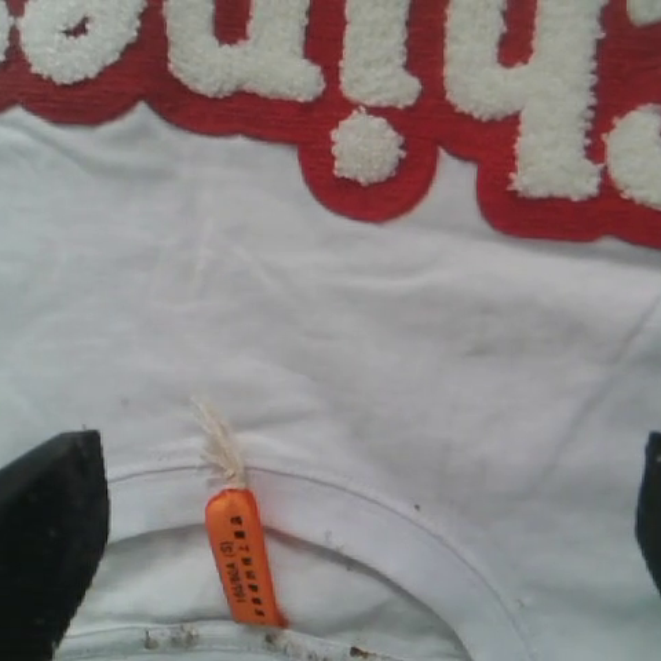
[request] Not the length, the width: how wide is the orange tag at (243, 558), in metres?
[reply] 0.014 metres
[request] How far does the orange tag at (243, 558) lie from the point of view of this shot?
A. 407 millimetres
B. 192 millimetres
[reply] B
